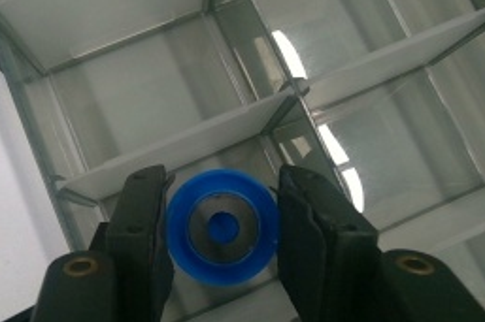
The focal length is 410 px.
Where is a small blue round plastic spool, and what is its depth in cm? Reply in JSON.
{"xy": [216, 181], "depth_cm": 9.1}
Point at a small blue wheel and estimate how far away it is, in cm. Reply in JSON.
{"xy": [221, 209], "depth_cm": 9.0}
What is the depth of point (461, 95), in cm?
14.1
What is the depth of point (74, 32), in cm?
12.6
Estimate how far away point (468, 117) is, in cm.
14.0
